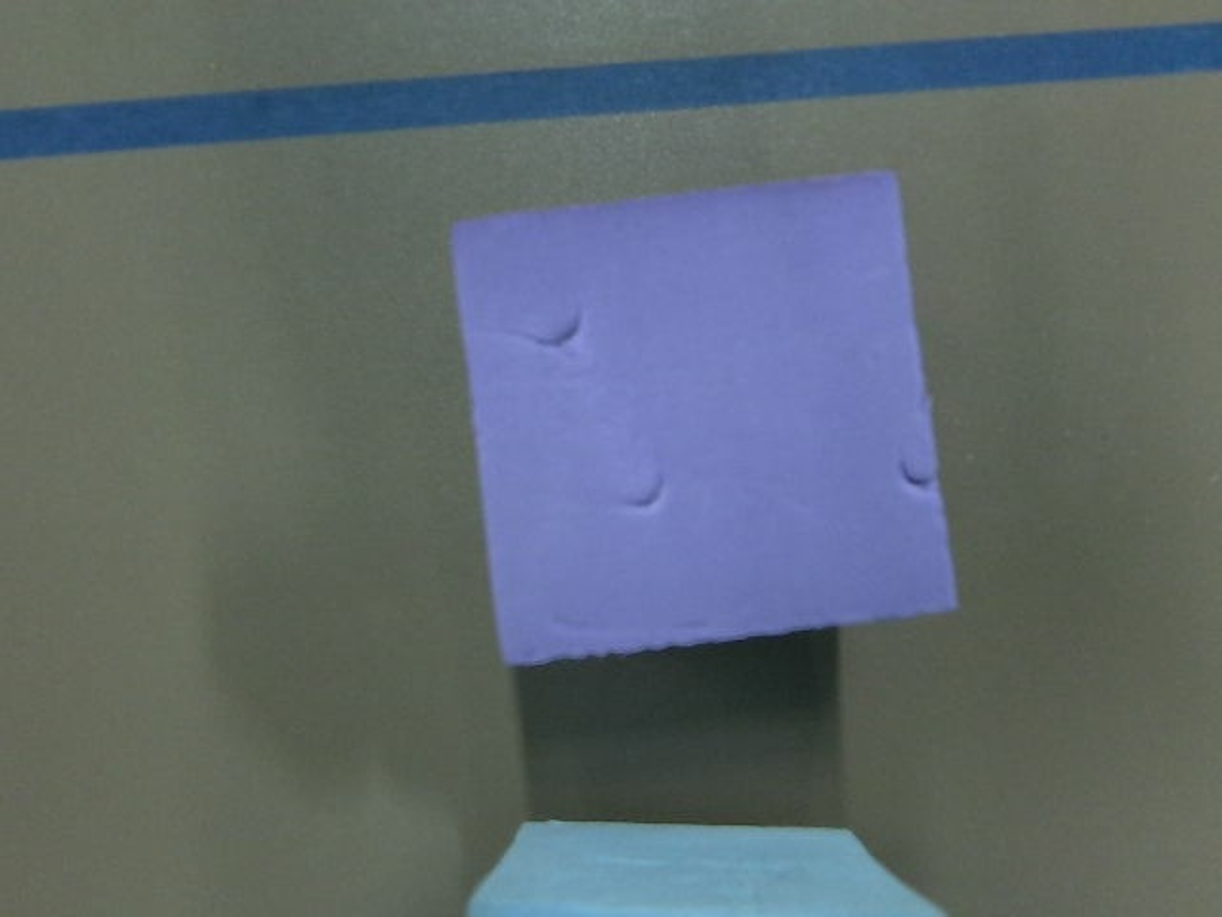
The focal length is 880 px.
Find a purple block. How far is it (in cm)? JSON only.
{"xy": [707, 430], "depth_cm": 11.8}
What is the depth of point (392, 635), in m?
0.177
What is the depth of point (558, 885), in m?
0.132
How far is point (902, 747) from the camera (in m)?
0.178
